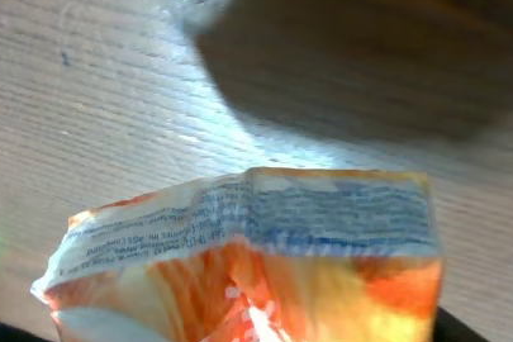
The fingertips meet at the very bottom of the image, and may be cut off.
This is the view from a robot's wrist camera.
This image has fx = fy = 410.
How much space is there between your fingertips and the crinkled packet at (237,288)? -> approx. 3.2cm
